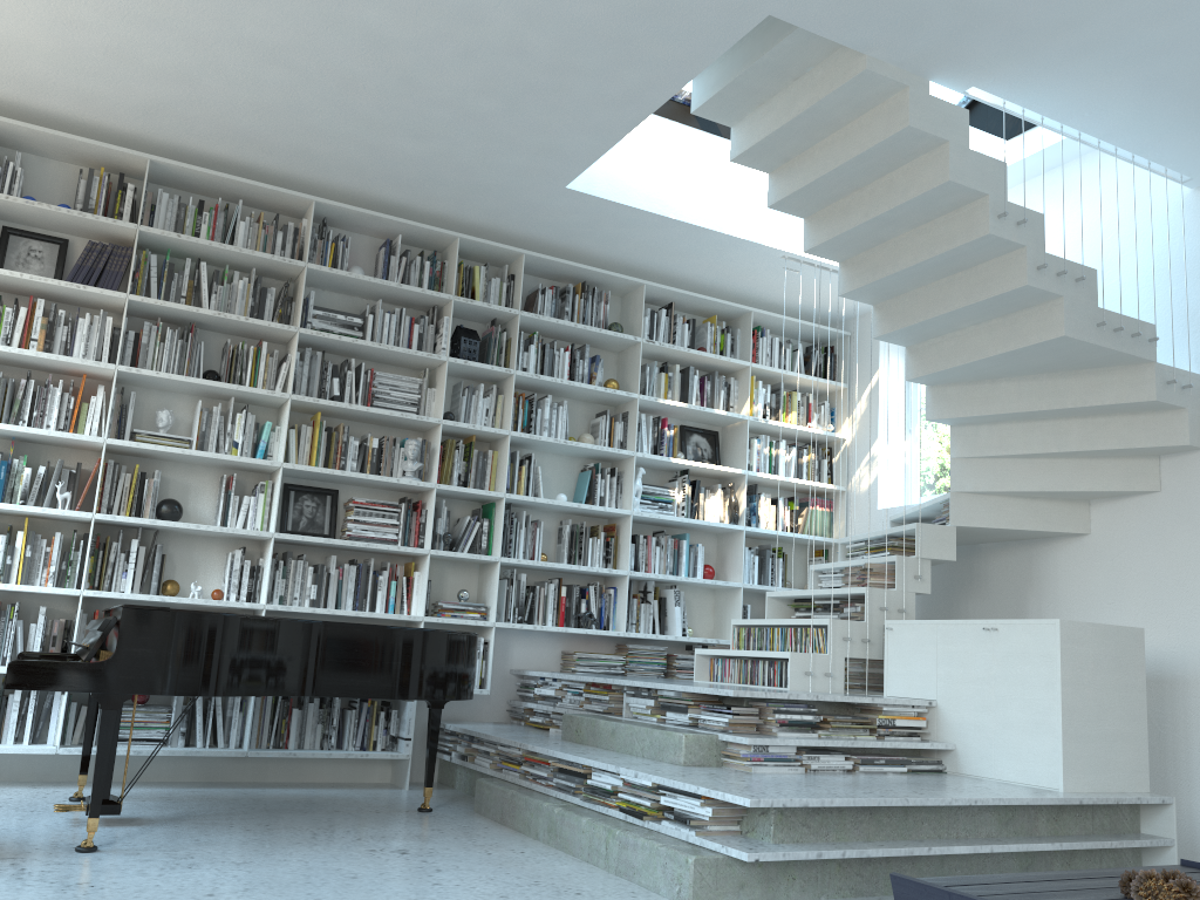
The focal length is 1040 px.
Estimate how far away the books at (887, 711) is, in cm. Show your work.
Edges: (858, 710), (924, 711)
Physical size ≈ 29.6 cm
Size in pixels = √((924 - 858)² + (711 - 710)²) = 66 px
Depth = focal length × physical size / size in pixels = 1040 × 29.6 / 66 = 466.4 cm
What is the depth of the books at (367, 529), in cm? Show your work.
Edges: (342, 527), (399, 531)
Physical size ≈ 31.9 cm
Size in pixels = √((399 - 342)² + (531 - 527)²) = 57 px
Depth = focal length × physical size / size in pixels = 1040 × 31.9 / 57 = 582.0 cm
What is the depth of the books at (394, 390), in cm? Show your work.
Edges: (374, 390), (420, 391)
Physical size ≈ 26.0 cm
Size in pixels = √((420 - 374)² + (391 - 390)²) = 46 px
Depth = focal length × physical size / size in pixels = 1040 × 26.0 / 46 = 587.8 cm
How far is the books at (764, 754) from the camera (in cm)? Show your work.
Edges: (722, 756), (796, 753)
Physical size ≈ 30.1 cm
Size in pixels = √((796 - 722)² + (756 - 753)²) = 74 px
Depth = focal length × physical size / size in pixels = 1040 × 30.1 / 74 = 423.0 cm
